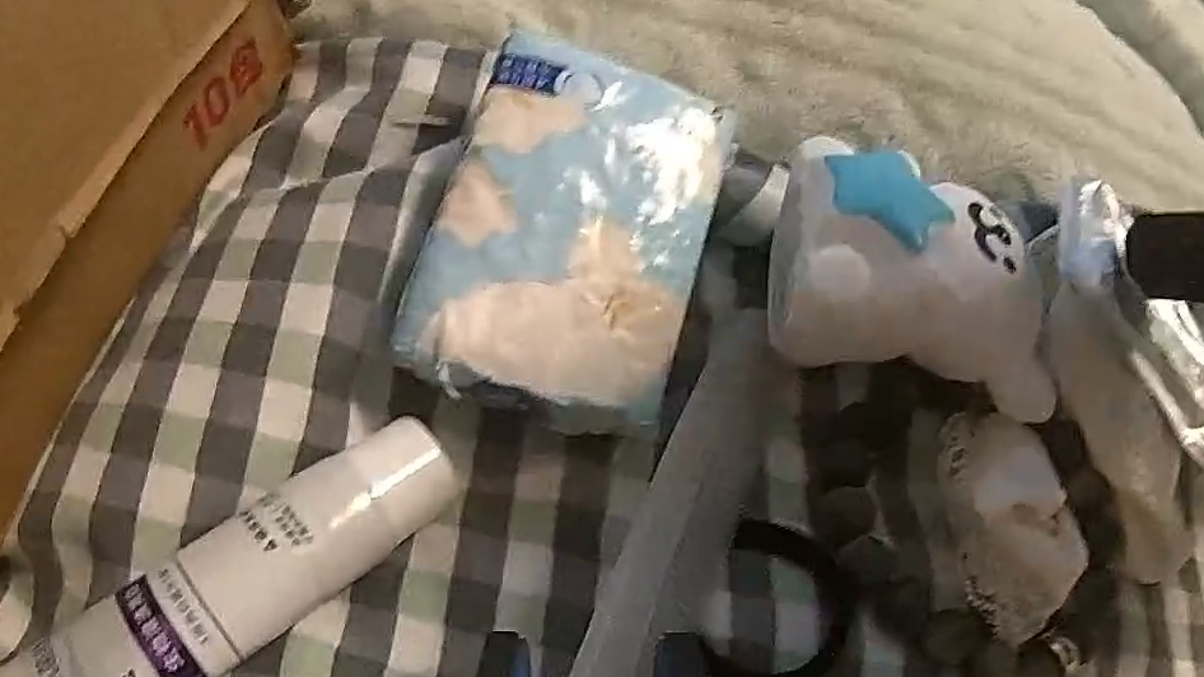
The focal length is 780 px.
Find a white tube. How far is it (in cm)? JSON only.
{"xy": [208, 619], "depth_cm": 11.6}
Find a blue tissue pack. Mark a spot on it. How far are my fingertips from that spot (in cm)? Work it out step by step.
Where the fingertips would meet: pixel (589, 657), depth: about 13.1 cm
Blue tissue pack: pixel (577, 262), depth: about 14.2 cm
Forward = object depth - fingertip depth = 14.2 - 13.1 = 1.1 cm
Right of the fingertips: about -0.2 cm
Down from the fingertips: about -7.0 cm
Distance = sqrt(forward^2 + right^2 + down^2) = sqrt(1.1^2 + (-0.2)^2 + (-7.0)^2) = 7.1 cm
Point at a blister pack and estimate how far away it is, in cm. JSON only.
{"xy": [1149, 339], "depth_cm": 13.5}
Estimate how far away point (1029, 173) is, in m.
0.178
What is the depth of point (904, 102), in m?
0.178
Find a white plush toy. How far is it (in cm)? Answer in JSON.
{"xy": [908, 275], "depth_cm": 13.4}
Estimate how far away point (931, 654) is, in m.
0.141
